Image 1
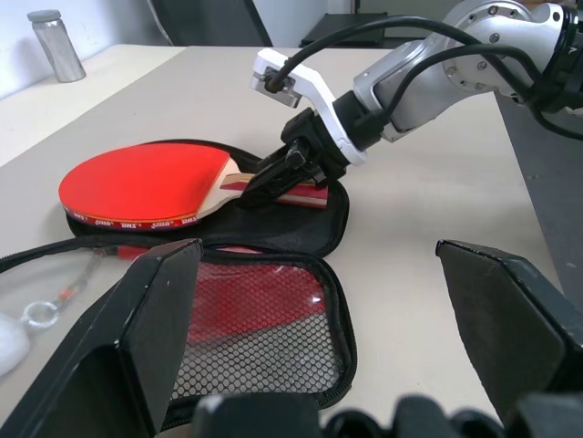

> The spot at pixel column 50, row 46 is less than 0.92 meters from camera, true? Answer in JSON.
{"answer": true}
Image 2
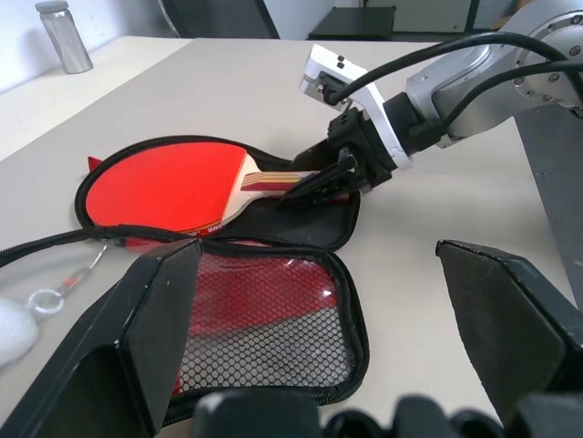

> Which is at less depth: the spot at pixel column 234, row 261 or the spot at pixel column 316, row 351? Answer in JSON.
{"answer": "spot at pixel column 316, row 351"}
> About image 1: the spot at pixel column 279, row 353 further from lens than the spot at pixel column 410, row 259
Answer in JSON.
{"answer": false}
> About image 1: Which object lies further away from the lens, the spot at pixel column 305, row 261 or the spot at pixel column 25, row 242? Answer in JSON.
{"answer": "spot at pixel column 25, row 242"}
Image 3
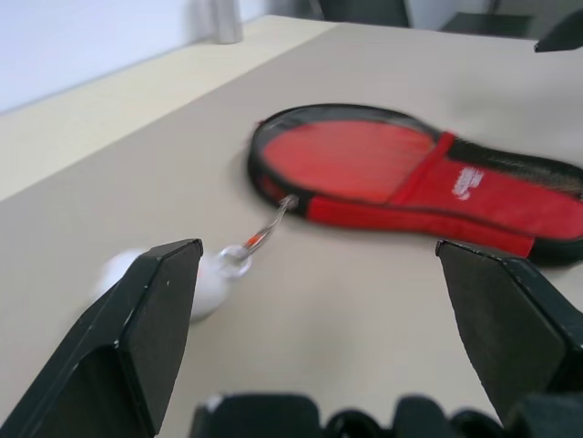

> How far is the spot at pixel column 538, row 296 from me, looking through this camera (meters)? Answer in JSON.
{"answer_m": 0.066}
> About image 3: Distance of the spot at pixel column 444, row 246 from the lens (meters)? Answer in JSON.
{"answer_m": 0.102}
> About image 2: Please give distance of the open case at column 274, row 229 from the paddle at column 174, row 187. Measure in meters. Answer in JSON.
{"answer_m": 0.119}
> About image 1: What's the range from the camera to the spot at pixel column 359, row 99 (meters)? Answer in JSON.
{"answer_m": 0.277}
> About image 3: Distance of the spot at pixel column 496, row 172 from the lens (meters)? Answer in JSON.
{"answer_m": 0.292}
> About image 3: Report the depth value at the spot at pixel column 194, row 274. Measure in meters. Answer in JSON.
{"answer_m": 0.098}
